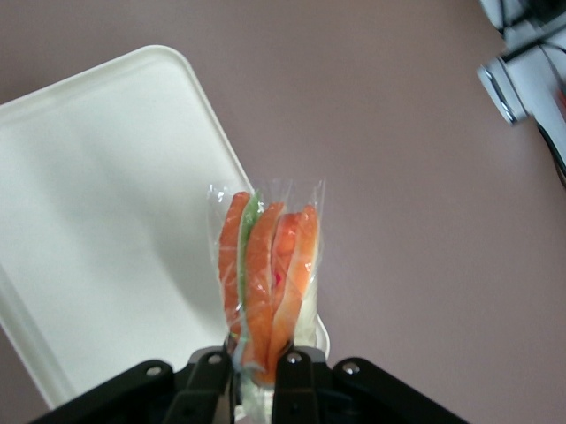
camera to the spot at x=447, y=407 distance pls
A. 8.7 centimeters B. 4.0 centimeters C. 40.3 centimeters D. 18.7 centimeters
C
What's the camera depth reading for the sandwich seen at x=269, y=283?
A. 32.3 centimeters B. 13.1 centimeters C. 8.4 centimeters D. 20.6 centimeters
B
How long would a straight line from the sandwich seen at x=269, y=283 to the spot at x=447, y=407 be?
A. 39.5 centimeters B. 24.8 centimeters C. 9.8 centimeters D. 15.6 centimeters
A
Is the spot at x=430, y=208 located more distant from the camera compared to the spot at x=146, y=163?
A. No B. Yes
B
